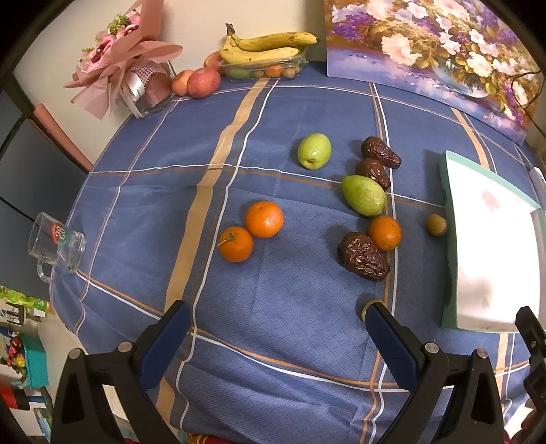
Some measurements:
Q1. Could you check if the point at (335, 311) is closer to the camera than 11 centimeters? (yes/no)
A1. no

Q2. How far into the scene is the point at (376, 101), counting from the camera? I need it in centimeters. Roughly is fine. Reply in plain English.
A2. The point at (376, 101) appears at a camera distance of 28 centimeters.

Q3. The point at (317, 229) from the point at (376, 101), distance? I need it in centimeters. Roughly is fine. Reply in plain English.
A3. As the crow flies, the point at (317, 229) to the point at (376, 101) is 28 centimeters.

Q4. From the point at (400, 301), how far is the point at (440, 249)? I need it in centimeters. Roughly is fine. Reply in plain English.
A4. The point at (440, 249) lies at a distance from the point at (400, 301) of about 8 centimeters.

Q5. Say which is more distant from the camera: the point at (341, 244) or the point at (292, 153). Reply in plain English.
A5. Of the point at (341, 244) and the point at (292, 153), the one with the larger depth is the point at (292, 153).

